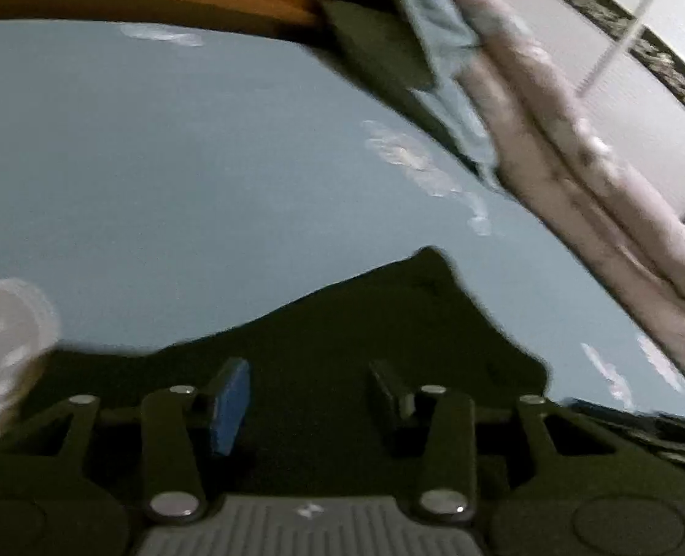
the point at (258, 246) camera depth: 12 in
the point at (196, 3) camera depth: 20 in
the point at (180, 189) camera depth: 12 in
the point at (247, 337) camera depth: 9 in
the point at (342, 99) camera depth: 26 in
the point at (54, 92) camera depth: 12 in
